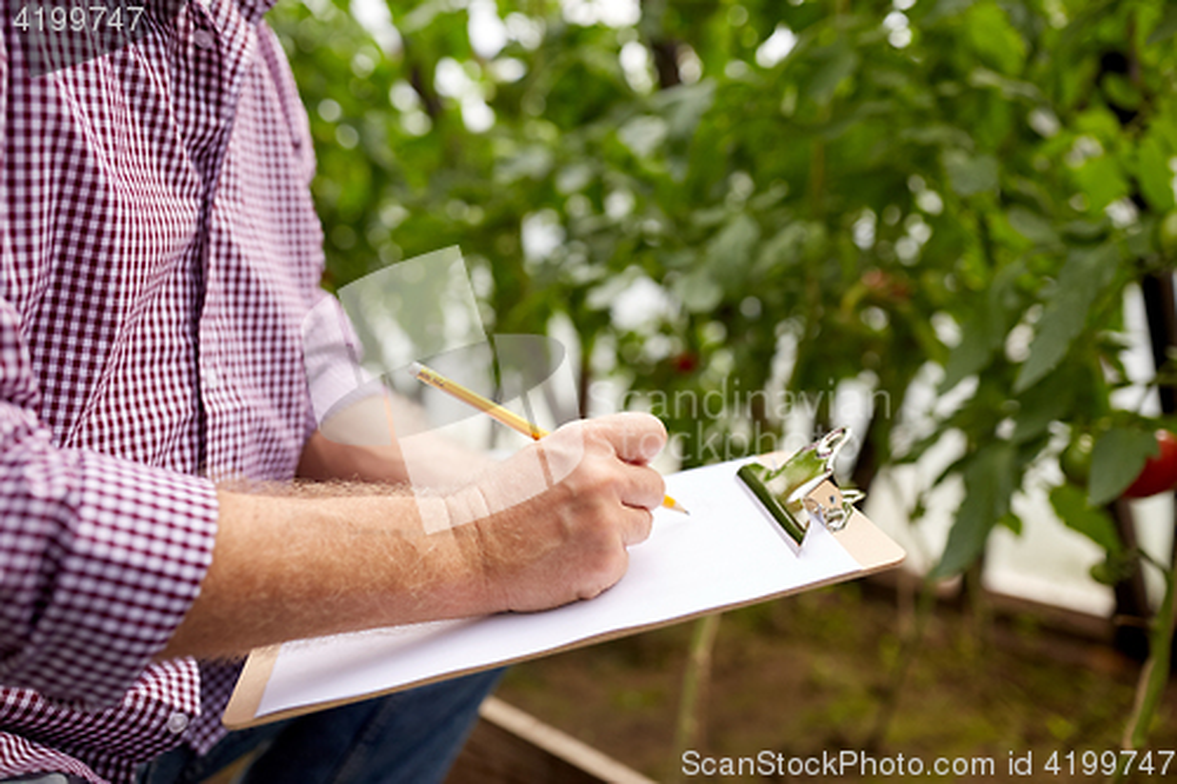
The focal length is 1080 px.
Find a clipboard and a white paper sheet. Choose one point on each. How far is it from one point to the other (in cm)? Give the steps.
Clipboard: at (561, 629), depth ≈ 44.8 cm
White paper sheet: at (643, 599), depth ≈ 46.2 cm
Difference in the image plane ≈ 3.6 cm
Depth difference = 46.2 − 44.8 = 1.4 cm
Straight-line distance = √(difference in the image plane² + depth difference²) = √(3.6² + 1.4²) = 3.9 cm
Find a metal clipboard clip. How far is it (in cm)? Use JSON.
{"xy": [803, 490], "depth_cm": 47.8}
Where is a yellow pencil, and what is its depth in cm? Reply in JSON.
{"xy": [497, 413], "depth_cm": 49.2}
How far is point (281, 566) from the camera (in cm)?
42.9
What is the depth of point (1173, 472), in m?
0.66
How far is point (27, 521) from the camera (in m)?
0.39
